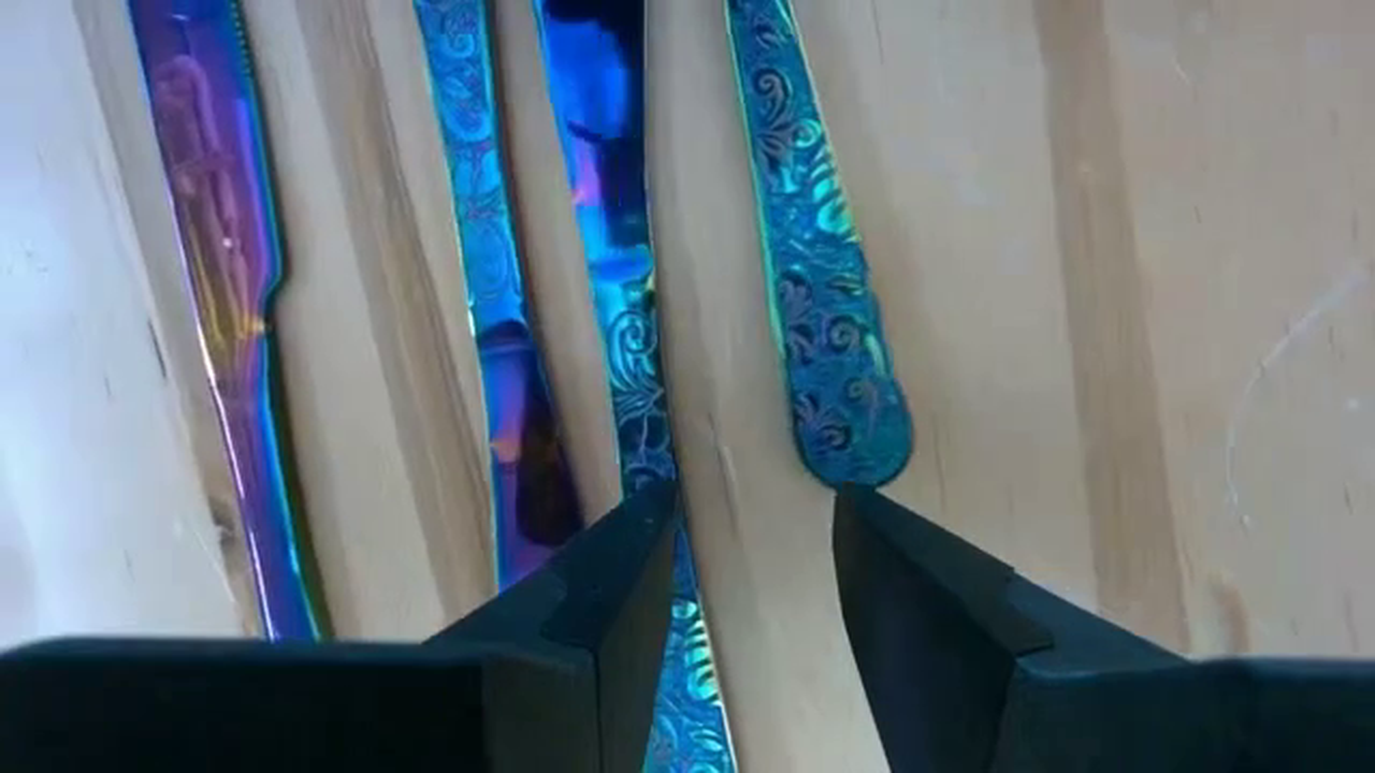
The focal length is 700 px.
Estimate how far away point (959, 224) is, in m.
0.111
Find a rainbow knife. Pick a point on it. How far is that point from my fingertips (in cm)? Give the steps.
Where the fingertips would meet: at (758, 515), depth ≈ 11.0 cm
Rainbow knife: at (851, 419), depth ≈ 11.4 cm
Forward = object depth − fingertip depth = 11.4 − 11.0 = 0.4 cm
Right of the fingertips ≈ 1.6 cm
Down from the fingertips ≈ -1.5 cm
Straight-line distance = √(forward² + right² + down²) = √(0.4² + 1.6² + (-1.5)²) = 2.2 cm
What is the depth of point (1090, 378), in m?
0.110
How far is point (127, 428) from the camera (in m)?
0.134
